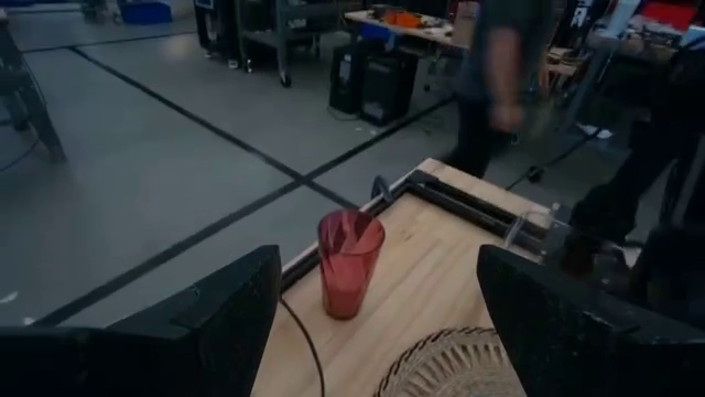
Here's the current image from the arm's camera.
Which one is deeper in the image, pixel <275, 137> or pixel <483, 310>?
pixel <275, 137>
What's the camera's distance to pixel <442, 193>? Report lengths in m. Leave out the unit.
0.8
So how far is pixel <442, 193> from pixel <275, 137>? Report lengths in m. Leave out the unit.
2.2
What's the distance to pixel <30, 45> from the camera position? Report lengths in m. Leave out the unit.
3.8
